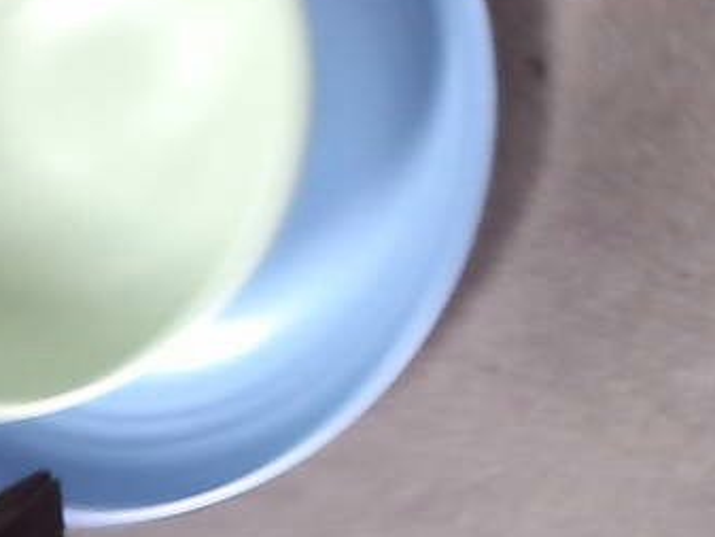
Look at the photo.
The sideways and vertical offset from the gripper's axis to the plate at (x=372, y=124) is 0.01 m left and 0.02 m up.
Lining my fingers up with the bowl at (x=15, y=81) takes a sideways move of 0.11 m left.
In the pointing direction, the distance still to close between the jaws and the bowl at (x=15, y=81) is 0.16 m.
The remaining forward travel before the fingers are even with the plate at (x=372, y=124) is 0.14 m.
